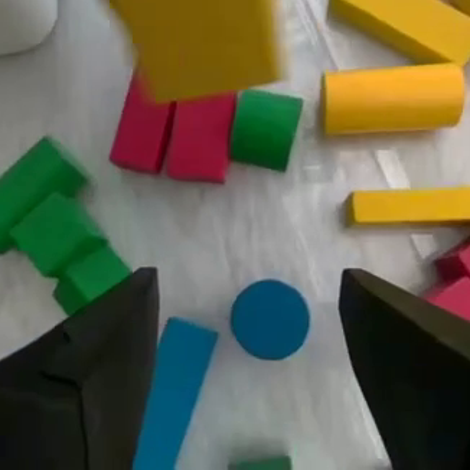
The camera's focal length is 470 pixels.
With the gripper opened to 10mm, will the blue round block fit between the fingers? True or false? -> False
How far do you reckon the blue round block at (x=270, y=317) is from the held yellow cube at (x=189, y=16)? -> 116mm
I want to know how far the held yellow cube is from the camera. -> 89mm
